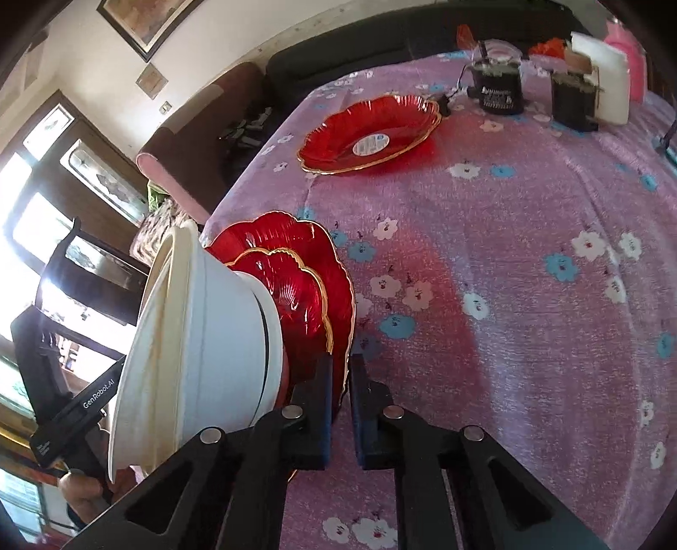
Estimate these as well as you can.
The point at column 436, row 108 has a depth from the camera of 21.6 centimetres.
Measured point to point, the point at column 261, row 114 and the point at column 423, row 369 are 156.8 centimetres apart.
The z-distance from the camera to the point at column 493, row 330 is 12.5 centimetres.
